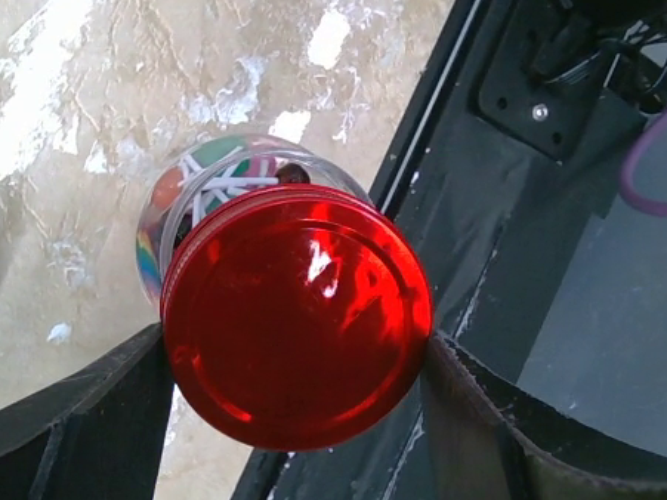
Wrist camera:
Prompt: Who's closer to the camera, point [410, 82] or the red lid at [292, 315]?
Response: the red lid at [292, 315]

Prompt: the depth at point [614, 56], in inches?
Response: 12.6 inches

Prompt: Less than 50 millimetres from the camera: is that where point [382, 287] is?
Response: no

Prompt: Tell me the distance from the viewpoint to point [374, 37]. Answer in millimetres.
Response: 288 millimetres

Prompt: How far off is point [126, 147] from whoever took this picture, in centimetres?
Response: 25.5 centimetres

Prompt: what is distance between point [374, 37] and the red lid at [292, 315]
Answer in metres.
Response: 0.203 metres

